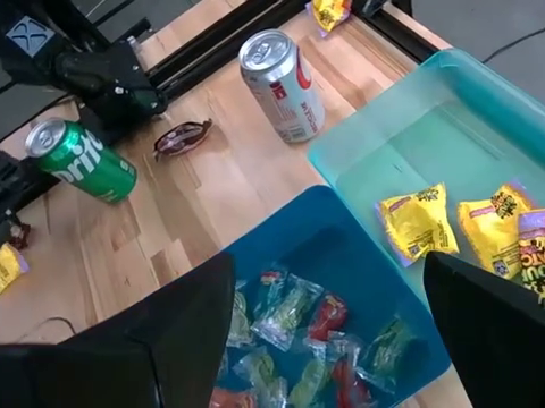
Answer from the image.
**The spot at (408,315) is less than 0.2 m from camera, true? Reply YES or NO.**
NO

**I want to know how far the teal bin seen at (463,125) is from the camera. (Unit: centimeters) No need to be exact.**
38 cm

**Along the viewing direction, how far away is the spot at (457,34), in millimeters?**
1472 mm

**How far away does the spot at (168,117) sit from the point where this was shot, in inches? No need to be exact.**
22 in

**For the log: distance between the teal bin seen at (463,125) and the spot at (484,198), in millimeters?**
89 mm

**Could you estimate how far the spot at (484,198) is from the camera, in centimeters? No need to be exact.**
34 cm

